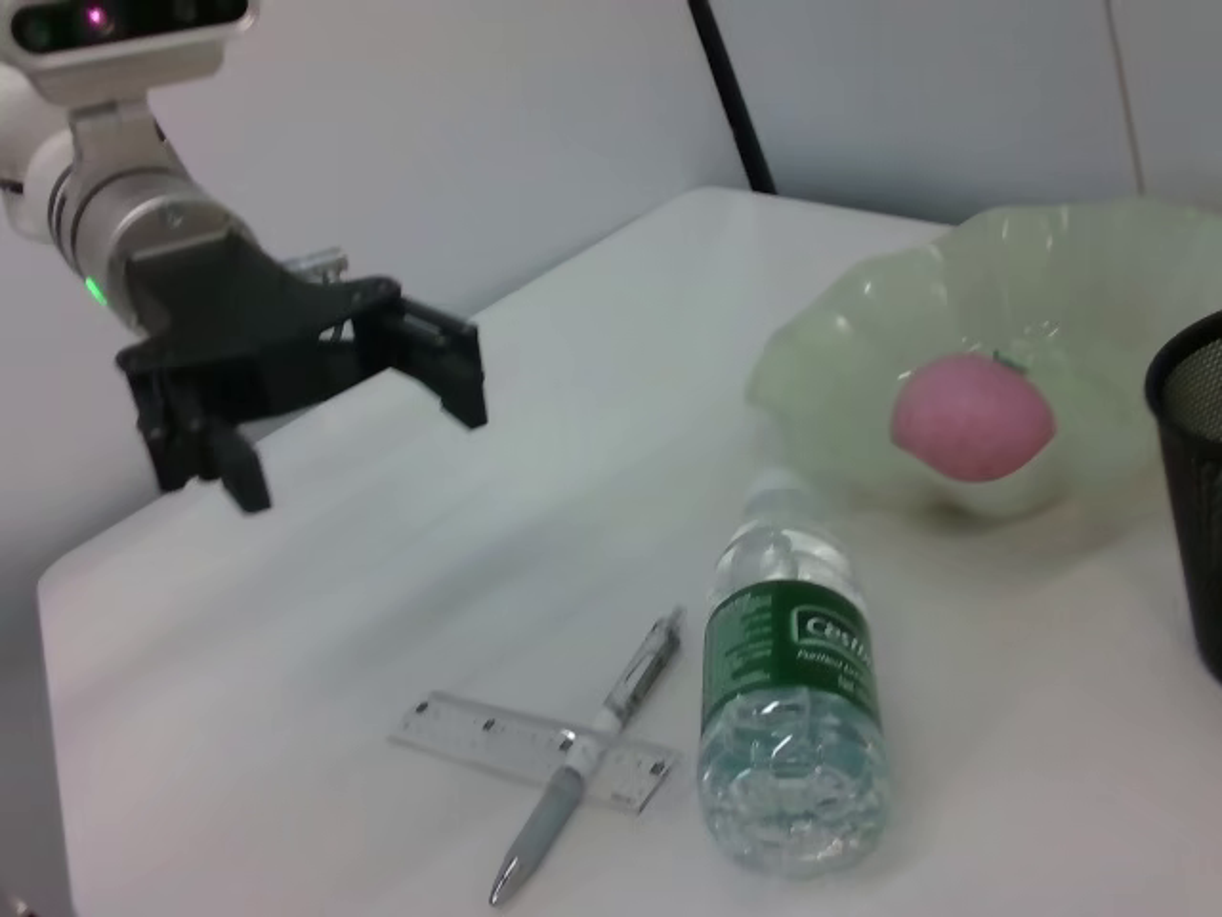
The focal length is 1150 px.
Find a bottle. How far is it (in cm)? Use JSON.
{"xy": [795, 782], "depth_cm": 34.1}
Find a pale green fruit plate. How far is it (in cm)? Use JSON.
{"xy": [1075, 295], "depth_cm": 55.3}
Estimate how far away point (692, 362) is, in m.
0.700
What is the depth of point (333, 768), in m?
0.508
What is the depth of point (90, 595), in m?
0.747
